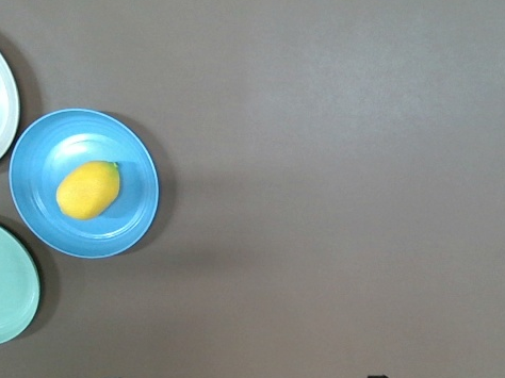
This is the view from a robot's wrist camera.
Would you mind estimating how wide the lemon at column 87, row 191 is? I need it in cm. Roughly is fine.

6

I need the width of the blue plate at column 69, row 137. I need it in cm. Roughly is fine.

20

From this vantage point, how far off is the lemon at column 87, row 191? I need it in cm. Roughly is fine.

51

